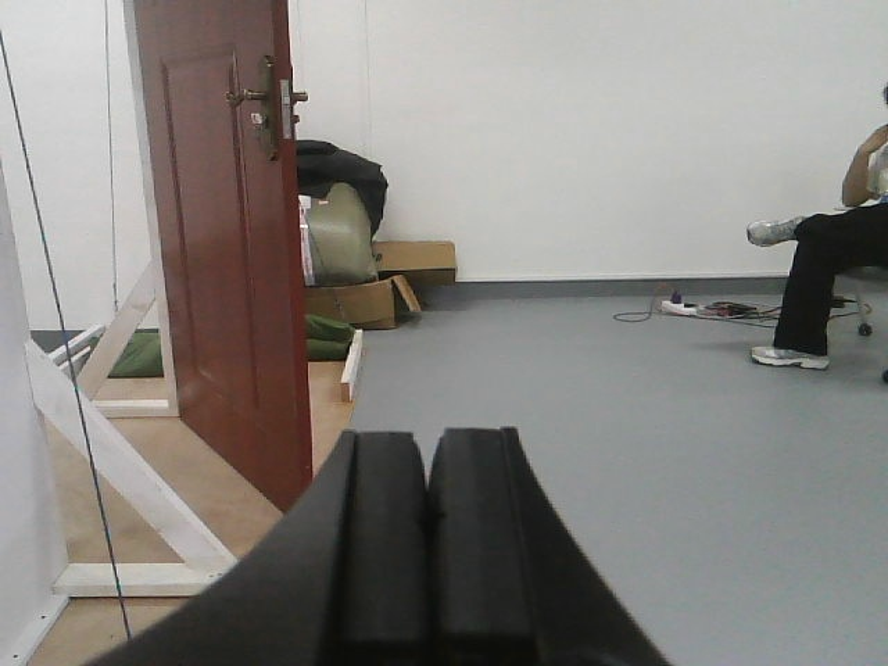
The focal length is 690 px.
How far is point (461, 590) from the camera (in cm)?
8.2
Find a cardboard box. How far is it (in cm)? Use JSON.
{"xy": [426, 262], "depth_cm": 357.2}
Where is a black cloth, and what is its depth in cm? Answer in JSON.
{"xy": [325, 165], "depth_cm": 344.7}
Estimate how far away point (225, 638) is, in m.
0.072
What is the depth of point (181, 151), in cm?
192.4
